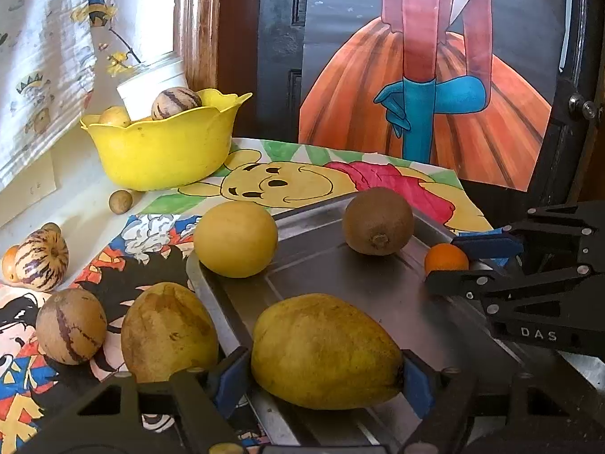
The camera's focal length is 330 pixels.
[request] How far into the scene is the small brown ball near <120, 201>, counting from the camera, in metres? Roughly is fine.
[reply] Roughly 0.31 m.
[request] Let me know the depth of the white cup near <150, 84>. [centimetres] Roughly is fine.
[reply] The white cup near <150, 84> sits about 28 cm away.
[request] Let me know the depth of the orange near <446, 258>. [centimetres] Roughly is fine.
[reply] Roughly 23 cm from the viewpoint.
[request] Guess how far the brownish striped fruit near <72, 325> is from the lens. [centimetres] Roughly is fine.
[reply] Roughly 15 cm.
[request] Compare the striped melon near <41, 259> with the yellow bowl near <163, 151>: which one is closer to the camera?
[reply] Pretty sure it's the striped melon.
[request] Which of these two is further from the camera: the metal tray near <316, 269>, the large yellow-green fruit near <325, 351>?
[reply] It would be the metal tray.
